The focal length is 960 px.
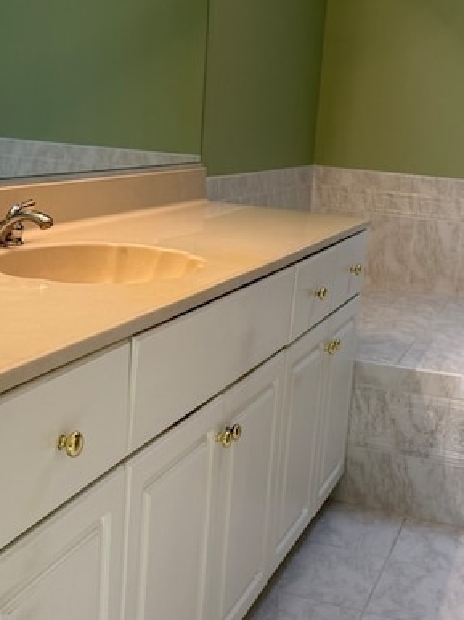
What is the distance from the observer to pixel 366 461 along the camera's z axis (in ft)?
8.99

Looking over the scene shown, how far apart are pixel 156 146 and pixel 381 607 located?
49.5 inches

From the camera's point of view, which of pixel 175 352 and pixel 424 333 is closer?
pixel 175 352

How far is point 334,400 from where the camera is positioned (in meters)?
2.47

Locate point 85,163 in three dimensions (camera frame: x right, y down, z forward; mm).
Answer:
(-316, -318, 2109)

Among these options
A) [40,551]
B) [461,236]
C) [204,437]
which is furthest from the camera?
[461,236]

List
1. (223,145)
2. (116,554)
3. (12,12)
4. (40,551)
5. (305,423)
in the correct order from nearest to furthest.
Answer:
1. (40,551)
2. (116,554)
3. (12,12)
4. (305,423)
5. (223,145)

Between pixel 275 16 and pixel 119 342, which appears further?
pixel 275 16

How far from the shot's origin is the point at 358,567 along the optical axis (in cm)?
239

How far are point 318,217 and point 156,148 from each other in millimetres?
450

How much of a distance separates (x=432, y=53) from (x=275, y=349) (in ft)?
7.28

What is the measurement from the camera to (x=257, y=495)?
6.13ft

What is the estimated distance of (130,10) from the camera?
2.26 meters

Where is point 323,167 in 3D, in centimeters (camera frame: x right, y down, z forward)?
(37, -58, 391)

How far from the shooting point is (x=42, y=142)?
195 centimetres

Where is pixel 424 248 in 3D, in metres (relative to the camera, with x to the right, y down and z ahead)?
(0.77, -0.25, 3.82)

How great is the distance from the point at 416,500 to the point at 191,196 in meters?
1.07

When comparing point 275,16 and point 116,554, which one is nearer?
point 116,554

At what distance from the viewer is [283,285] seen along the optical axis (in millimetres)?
1864

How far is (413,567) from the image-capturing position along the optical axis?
7.90ft

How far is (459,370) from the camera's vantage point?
2.70 metres

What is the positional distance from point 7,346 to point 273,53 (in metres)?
2.43

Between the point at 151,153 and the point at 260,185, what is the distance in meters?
0.89
